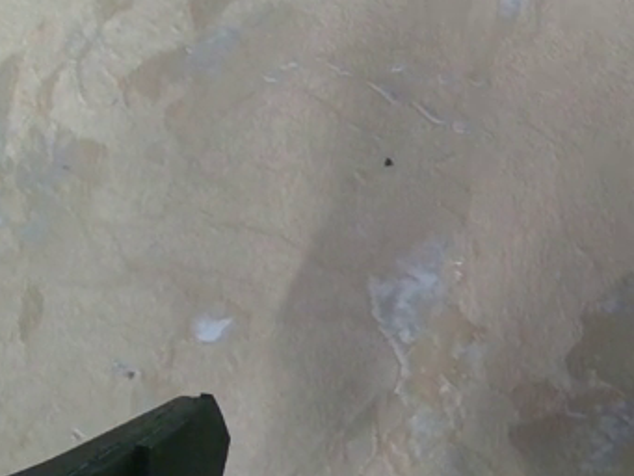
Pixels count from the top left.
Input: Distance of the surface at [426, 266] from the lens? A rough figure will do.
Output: Close to 6in.
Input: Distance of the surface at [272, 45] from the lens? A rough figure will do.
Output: Close to 7in.
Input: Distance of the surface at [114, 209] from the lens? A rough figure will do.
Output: Close to 8in.
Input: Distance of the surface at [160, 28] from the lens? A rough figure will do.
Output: Close to 7in.
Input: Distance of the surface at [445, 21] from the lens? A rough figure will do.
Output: Close to 6in.
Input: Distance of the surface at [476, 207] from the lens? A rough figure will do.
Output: Close to 6in.
